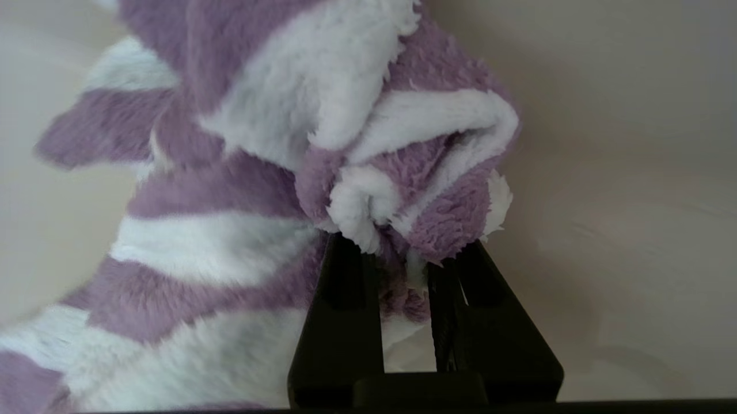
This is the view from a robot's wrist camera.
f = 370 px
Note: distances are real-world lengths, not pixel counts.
Straight-line distance, point [64, 49] to point [99, 219]: 65 millimeters.
Point [55, 42] and point [73, 177] are 50 millimeters apart.
The distance from the camera to point [64, 49] comes out to 136 millimeters.
The distance from the camera to point [99, 219] comes out to 147 millimeters.
